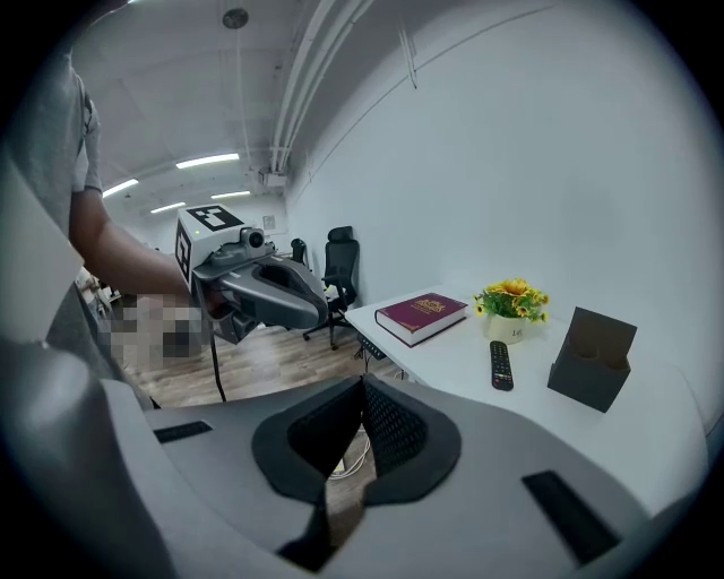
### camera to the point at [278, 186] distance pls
roughly 13.9 ft

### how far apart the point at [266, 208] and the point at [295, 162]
roughly 6.6 ft

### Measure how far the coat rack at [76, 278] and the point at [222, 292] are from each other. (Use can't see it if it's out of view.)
can't see it

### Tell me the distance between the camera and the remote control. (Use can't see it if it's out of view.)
roughly 1.0 ft

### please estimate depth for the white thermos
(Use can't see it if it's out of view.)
can't see it

